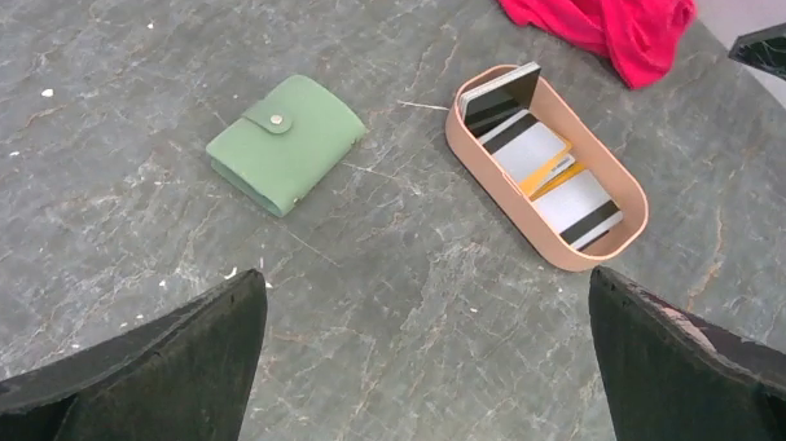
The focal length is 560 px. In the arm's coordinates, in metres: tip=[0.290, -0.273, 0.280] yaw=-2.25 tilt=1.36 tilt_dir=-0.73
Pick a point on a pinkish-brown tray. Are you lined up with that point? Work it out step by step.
Pinkish-brown tray: at (550, 107)
Spot straight below the gripper: (337, 415)
Gap right in the image: about 0.170 m
Gap up in the image: about 0.264 m
Image right, in the arm's axes = (cos(yaw), sin(yaw)) = (cos(-2.25), sin(-2.25)) = (-0.628, -0.778)
Image up, in the arm's axes = (-sin(yaw), cos(yaw)) = (0.778, -0.628)
Move = gap right * image right + gap up * image up = 0.170 * (-0.628, -0.778) + 0.264 * (0.778, -0.628) = (0.099, -0.298) m
Goal = tip + move = (0.290, -0.273) + (0.099, -0.298) = (0.389, -0.571) m
Distance to move = sqrt(0.099^2 + (-0.298)^2) = 0.314 m
Lined up (within 0.02 m)? 0.314 >= 0.02, so no
